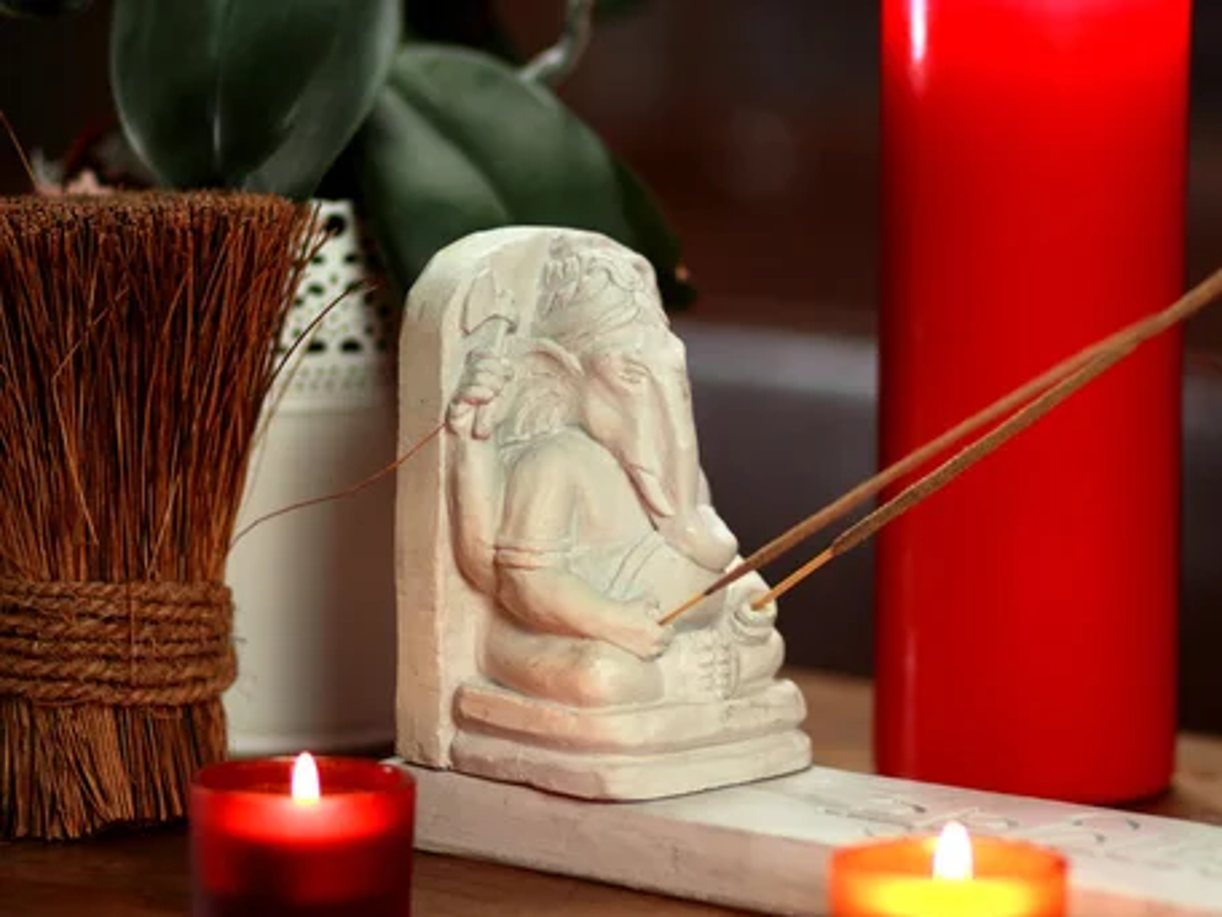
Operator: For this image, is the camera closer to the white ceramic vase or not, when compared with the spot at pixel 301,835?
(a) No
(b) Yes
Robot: a
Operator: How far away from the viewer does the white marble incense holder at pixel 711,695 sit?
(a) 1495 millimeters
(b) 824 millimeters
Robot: b
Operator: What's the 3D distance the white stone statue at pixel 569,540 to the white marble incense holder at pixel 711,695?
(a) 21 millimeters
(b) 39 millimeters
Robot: b
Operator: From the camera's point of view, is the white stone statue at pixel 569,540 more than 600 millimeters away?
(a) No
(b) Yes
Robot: b
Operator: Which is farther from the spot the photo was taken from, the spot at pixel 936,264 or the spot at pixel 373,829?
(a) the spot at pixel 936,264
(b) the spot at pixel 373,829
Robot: a
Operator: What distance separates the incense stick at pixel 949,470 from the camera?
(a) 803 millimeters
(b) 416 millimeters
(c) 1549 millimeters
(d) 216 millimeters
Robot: a
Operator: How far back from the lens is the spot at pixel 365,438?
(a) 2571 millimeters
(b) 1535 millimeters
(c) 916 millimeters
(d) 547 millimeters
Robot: c
